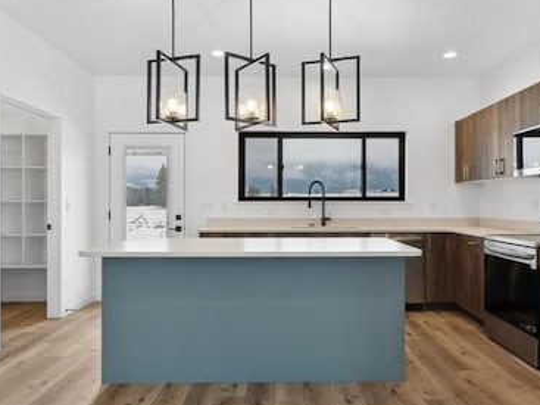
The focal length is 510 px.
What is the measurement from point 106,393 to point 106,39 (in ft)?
10.1

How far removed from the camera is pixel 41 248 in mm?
5836

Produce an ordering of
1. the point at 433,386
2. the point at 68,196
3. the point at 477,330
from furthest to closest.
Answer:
1. the point at 68,196
2. the point at 477,330
3. the point at 433,386

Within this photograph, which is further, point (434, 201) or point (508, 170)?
point (434, 201)

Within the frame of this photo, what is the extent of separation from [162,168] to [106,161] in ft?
2.09

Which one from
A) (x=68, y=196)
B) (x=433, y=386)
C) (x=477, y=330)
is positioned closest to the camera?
(x=433, y=386)

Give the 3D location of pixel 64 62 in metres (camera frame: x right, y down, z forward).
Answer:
(-2.03, -1.39, 5.14)

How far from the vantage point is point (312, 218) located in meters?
5.89

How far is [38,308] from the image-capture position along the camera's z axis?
5622mm

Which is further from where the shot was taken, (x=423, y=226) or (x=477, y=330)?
(x=423, y=226)

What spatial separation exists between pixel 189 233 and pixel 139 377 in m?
2.82

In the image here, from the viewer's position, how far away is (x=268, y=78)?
126 inches

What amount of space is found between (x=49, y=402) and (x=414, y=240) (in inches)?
142

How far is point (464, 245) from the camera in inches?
192

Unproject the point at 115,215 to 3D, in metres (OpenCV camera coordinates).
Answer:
(-1.76, 0.15, 5.92)

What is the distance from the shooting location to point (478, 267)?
4.50 meters

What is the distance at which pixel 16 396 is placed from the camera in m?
3.06

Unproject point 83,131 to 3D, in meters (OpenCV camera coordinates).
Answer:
(-2.02, -0.77, 5.64)

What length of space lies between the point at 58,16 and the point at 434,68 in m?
3.74

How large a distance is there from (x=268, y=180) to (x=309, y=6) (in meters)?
2.49

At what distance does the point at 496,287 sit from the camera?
4.00 meters

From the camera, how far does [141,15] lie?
13.3 ft

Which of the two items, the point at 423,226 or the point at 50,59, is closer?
the point at 50,59
